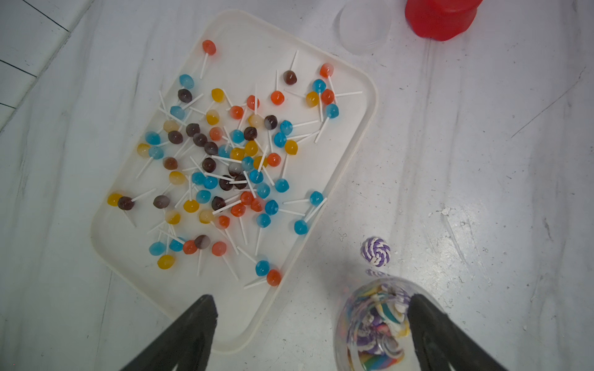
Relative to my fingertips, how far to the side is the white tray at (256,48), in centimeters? left: 5.8
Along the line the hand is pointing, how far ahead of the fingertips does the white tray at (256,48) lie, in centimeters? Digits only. 21.8
